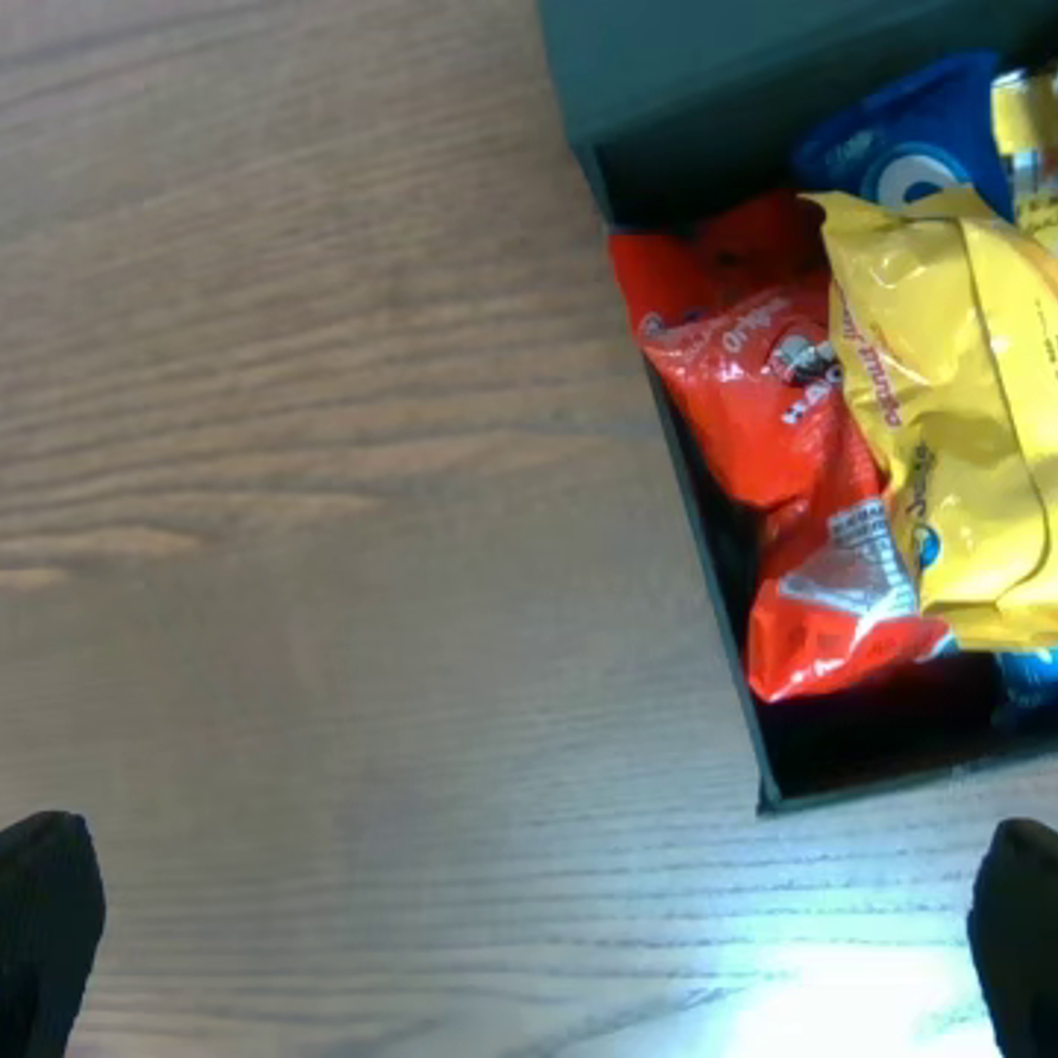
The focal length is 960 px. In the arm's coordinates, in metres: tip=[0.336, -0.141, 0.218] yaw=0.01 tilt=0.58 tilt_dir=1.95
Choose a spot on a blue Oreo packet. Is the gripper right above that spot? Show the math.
Blue Oreo packet: at (909, 145)
Going straight down, the gripper lands at: (681, 687)
Offset right in the picture ≈ 0.065 m
Offset up in the picture ≈ 0.148 m
Picture right, in the arm's axes = (cos(yaw), sin(yaw)) = (cos(0.01), sin(0.01)) = (1.000, 0.010)
Picture up, in the arm's axes = (-sin(yaw), cos(yaw)) = (-0.010, 1.000)
Move = offset right × picture right + offset up × picture up = 0.065 × (1.000, 0.010) + 0.148 × (-0.010, 1.000) = (0.064, 0.149) m
New position = tip + move = (0.336, -0.141) + (0.064, 0.149) = (0.400, 0.008) m
Distance to move = √(0.064² + 0.149²) = 0.162 m
Lined up (within 0.02 m)? 0.162 ≥ 0.02, so no
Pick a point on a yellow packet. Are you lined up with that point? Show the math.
Yellow packet: at (974, 395)
Going straight down, the gripper lands at: (681, 687)
Offset right in the picture ≈ 0.073 m
Offset up in the picture ≈ 0.074 m
Picture right, in the arm's axes = (cos(yaw), sin(yaw)) = (cos(0.01), sin(0.01)) = (1.000, 0.010)
Picture up, in the arm's axes = (-sin(yaw), cos(yaw)) = (-0.010, 1.000)
Move = offset right × picture right + offset up × picture up = 0.073 × (1.000, 0.010) + 0.074 × (-0.010, 1.000) = (0.072, 0.075) m
New position = tip + move = (0.336, -0.141) + (0.072, 0.075) = (0.408, -0.066) m
Distance to move = √(0.072² + 0.075²) = 0.104 m
Lined up (within 0.02 m)? 0.104 ≥ 0.02, so no
